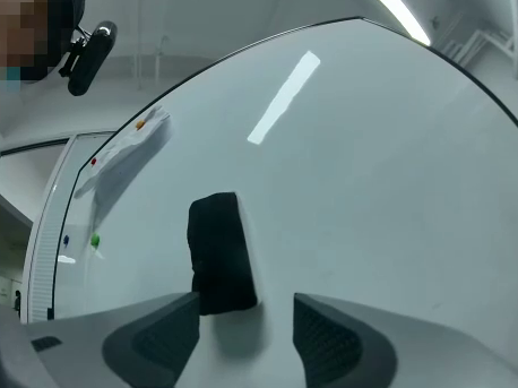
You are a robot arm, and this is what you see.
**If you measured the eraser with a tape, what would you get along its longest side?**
10.6 centimeters.

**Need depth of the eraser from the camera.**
13.9 centimeters.

